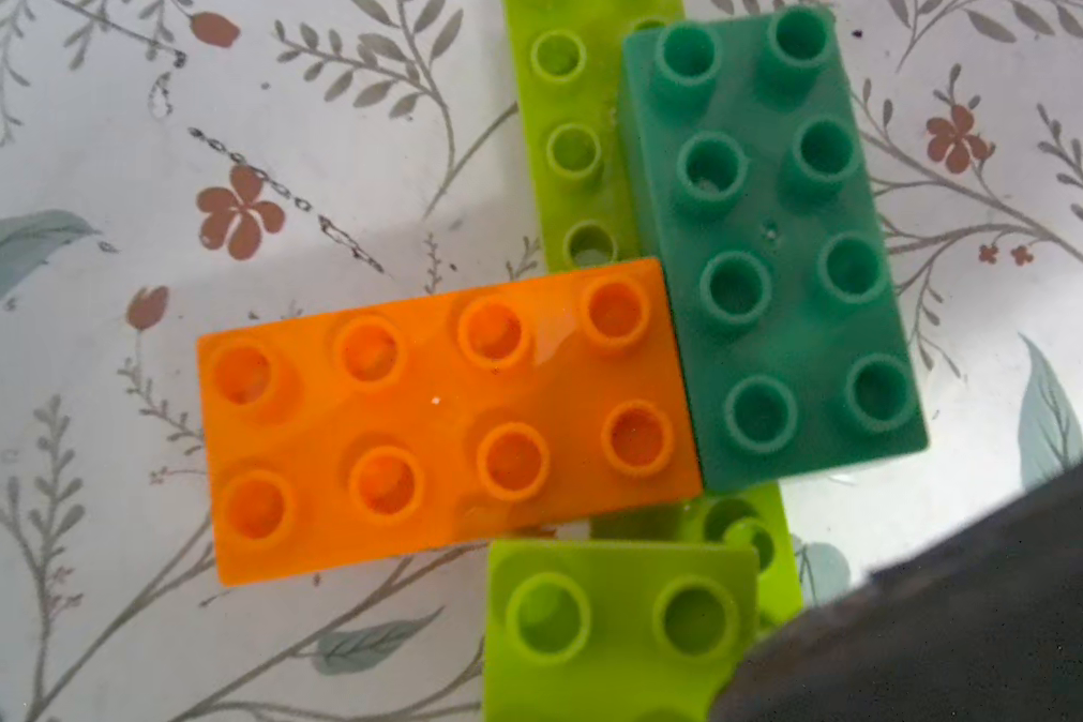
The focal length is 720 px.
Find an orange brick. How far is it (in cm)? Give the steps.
Pixel: (464, 416)
Edge pixels: (209, 461), (680, 378)
Size in the image = sqrt((680 - 209)**2 + (461 - 378)**2) = 478 px
Actual size ~ 6.4 cm
Depth = focal length * actual size / size in the image = 720 * 6.4 / 478 = 9.6 cm
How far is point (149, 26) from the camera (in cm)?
14.0
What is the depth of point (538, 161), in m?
0.129
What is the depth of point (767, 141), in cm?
9.9
